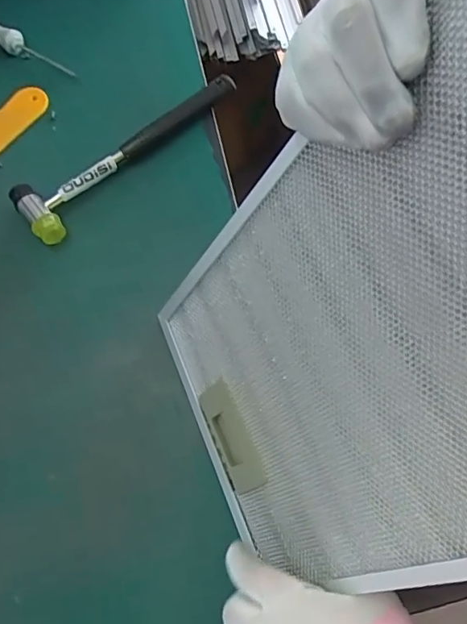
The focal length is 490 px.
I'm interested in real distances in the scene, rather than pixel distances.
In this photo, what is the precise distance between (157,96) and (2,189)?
46.0 cm

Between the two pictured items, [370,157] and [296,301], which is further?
[296,301]

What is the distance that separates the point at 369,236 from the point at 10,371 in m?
0.35

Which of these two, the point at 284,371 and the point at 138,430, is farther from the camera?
the point at 138,430

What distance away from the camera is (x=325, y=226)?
11.11 inches

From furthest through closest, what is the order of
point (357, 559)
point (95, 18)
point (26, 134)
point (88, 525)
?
point (95, 18) → point (26, 134) → point (88, 525) → point (357, 559)

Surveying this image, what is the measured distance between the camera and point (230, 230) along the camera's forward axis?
0.35 meters

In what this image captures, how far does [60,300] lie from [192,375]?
15.7 centimetres

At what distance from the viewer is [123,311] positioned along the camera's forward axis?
0.49m

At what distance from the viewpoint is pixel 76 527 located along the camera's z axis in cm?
43.2

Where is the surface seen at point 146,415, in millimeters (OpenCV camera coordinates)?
(-77, 93, 440)

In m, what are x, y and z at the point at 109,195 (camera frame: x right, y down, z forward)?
(-0.121, -0.114, 0.501)

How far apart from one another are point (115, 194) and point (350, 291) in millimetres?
308

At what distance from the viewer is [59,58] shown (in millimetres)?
730

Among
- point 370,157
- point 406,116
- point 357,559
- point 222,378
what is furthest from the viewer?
point 222,378

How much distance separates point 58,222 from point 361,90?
340mm

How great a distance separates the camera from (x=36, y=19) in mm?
654

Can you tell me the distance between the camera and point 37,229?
47.7cm

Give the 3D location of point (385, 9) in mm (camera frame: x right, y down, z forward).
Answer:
(63, -124, 205)

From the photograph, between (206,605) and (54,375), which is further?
(54,375)

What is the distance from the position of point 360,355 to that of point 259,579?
6.60 inches

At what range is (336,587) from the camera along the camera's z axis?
30.8cm

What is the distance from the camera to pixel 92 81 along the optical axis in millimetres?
794
